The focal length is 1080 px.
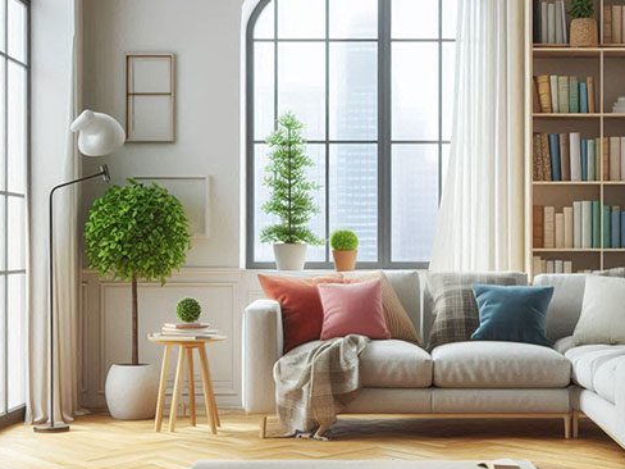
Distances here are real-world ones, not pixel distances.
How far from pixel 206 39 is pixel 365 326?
2.22m

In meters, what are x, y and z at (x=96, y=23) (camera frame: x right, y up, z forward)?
(-1.33, 1.31, 6.81)

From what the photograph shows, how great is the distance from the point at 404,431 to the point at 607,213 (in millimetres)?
1851

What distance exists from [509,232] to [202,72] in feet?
7.01

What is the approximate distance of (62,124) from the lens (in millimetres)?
6387

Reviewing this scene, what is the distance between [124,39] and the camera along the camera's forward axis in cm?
681

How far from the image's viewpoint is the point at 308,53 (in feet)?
22.9

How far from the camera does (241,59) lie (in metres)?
6.78

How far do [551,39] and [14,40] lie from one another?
10.2 feet

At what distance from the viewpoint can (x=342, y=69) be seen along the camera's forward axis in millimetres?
6945

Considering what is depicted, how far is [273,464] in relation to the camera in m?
4.78

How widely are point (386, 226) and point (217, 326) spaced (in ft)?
4.04

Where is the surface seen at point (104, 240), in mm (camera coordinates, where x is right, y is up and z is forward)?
(-1167, -31, 6211)

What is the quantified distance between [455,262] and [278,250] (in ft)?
3.54

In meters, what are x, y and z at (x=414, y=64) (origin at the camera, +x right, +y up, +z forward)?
(0.66, 1.09, 6.91)

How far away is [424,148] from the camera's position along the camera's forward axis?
690 cm

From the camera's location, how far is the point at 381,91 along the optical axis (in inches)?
272

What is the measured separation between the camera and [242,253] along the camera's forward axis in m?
6.81
